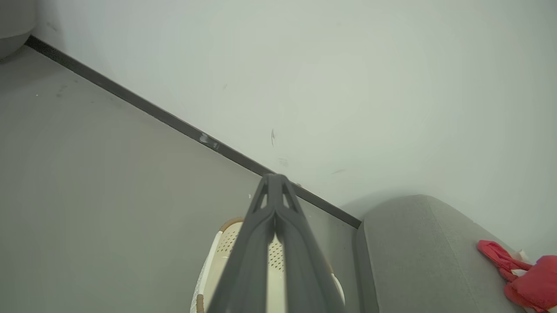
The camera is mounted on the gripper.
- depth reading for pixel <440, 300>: 42 centimeters.
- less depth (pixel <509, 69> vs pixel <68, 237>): Pixel <68, 237>.
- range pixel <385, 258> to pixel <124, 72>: 96 centimeters.
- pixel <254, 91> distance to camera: 60 centimeters.
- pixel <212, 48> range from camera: 55 centimeters.
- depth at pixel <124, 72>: 64 centimeters.
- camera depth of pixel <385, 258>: 58 centimeters.
